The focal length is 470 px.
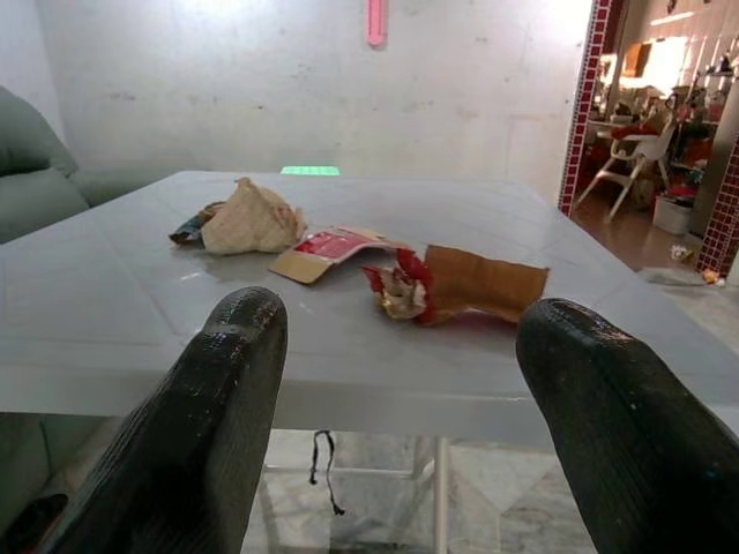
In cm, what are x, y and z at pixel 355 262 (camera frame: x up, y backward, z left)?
(1.2, -52.1, 1.9)

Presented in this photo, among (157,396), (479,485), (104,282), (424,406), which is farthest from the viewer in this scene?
(479,485)

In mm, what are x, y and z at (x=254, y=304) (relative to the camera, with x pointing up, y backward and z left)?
(-6, -93, 23)

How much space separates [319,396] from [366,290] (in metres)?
0.15

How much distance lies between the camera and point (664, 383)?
0.222ft

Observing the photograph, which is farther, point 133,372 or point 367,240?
point 367,240

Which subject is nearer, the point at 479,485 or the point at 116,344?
the point at 116,344

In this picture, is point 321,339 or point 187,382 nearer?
point 187,382

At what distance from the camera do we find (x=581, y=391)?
0.08m

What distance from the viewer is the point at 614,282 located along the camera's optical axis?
483 millimetres

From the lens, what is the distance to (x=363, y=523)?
1.07m

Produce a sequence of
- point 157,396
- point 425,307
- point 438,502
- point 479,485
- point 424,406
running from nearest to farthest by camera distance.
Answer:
point 157,396 → point 424,406 → point 425,307 → point 438,502 → point 479,485

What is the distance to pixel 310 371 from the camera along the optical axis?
324mm

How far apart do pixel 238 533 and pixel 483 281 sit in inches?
14.93

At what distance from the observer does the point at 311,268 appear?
478 mm

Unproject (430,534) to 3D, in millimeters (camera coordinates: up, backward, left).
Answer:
(-581, -1039, -129)

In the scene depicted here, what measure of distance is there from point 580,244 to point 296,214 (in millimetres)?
364

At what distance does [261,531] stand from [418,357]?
91.8 centimetres

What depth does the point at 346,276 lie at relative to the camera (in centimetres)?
48.3

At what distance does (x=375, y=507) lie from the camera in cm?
110.9

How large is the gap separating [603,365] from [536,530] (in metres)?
1.17

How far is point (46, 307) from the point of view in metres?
0.42

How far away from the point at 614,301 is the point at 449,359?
0.20 m
